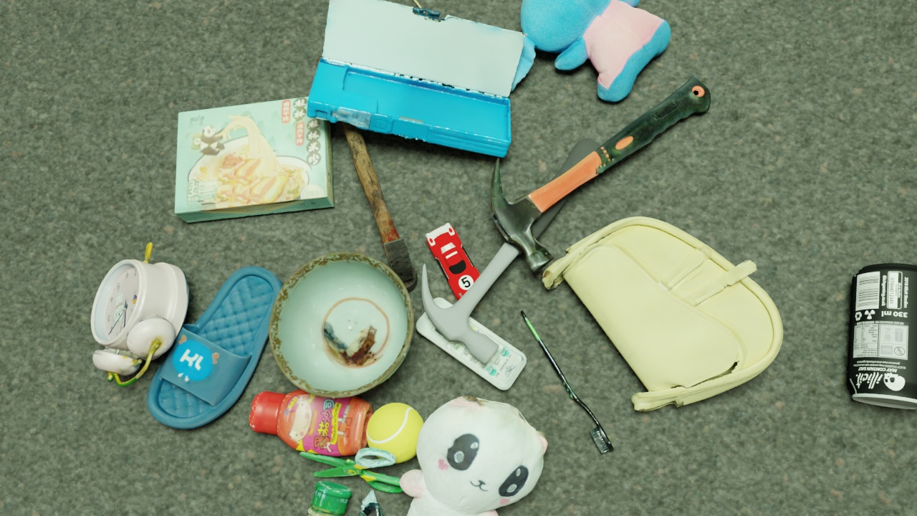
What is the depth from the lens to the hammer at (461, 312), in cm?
78.5
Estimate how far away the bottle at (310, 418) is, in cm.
75.2
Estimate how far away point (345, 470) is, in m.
0.715
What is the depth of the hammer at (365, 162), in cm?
80.7
